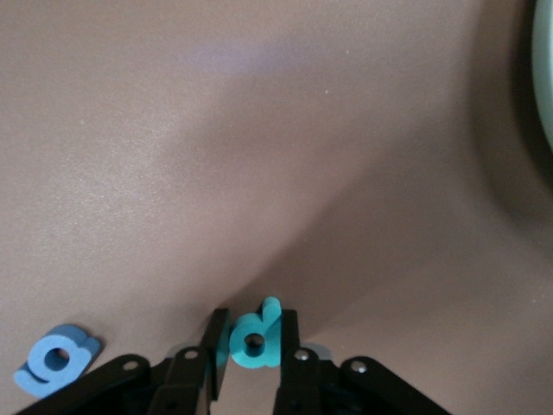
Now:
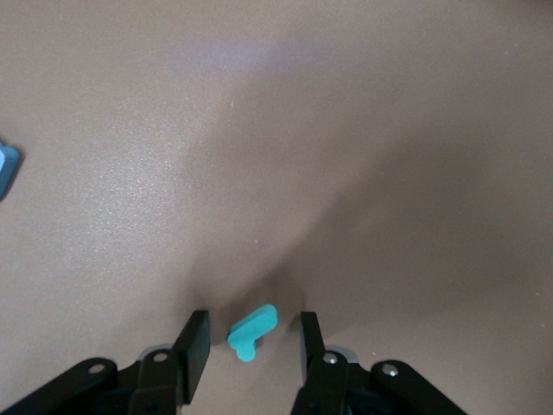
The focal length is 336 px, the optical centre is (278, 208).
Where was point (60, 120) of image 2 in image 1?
[138, 317]
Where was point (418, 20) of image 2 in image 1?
[468, 267]
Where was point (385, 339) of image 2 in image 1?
out of view
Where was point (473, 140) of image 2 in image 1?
[498, 366]
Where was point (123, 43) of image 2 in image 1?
[207, 260]
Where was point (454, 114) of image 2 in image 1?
[485, 344]
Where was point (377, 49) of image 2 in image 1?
[429, 287]
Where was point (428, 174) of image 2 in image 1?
[455, 389]
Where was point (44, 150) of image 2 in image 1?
[119, 341]
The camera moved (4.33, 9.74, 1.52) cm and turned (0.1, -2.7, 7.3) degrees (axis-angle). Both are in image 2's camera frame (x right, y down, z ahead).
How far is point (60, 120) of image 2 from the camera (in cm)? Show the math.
Match in image 1: (138, 317)
Lens distortion: small
Corrected for the turn = (138, 317) rotated by (-0.1, 2.7, -7.3) degrees = (171, 331)
Parallax in y = 331 − 120 = 211 px
Pixels from centre = 331 − 208 = 123 px
Depth = (focal length × move down − pixels from centre × move ahead) / parallax = (336 × 9.74 − 123 × 1.52) / 211 = (3272.64 − 186.96) / 211 = 3085.68 / 211 = 14.6 cm
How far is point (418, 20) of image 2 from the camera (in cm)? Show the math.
Match in image 1: (468, 267)
Lens distortion: small
Corrected for the turn = (468, 267) rotated by (-0.1, 2.7, -7.3) degrees = (496, 243)
Parallax in y = 243 − 20 = 223 px
Pixels from centre = 243 − 208 = 35 px
Depth = (focal length × move down − pixels from centre × move ahead) / parallax = (336 × 9.74 − 35 × 1.52) / 223 = (3272.64 − 53.2) / 223 = 3219.44 / 223 = 14.4 cm
